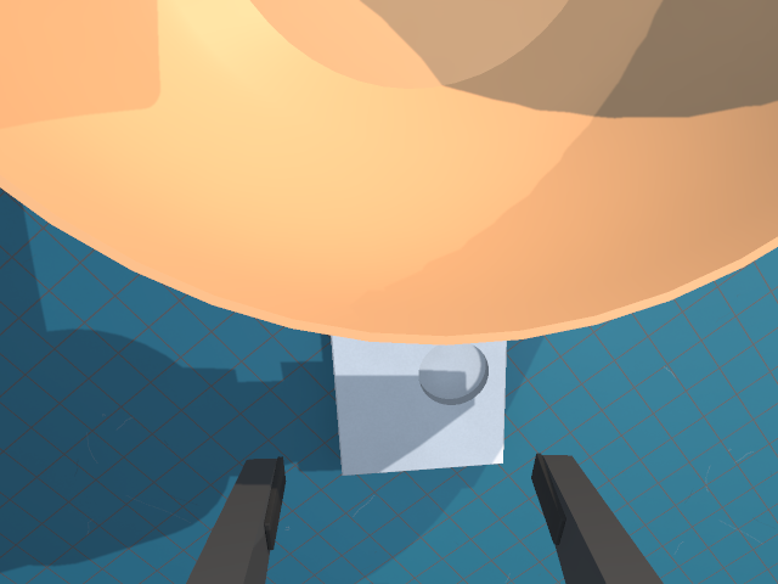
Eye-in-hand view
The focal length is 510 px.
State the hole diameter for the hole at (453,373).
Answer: Around 23 mm
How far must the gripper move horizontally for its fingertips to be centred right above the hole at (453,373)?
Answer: Around 20 mm
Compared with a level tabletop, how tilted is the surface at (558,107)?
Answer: Around 44°
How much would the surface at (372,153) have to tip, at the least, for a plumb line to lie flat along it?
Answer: Around 46°
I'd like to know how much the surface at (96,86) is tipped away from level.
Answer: Around 64°
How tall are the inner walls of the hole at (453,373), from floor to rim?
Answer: Around 4 mm
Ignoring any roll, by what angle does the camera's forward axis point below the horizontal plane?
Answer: Around 72°
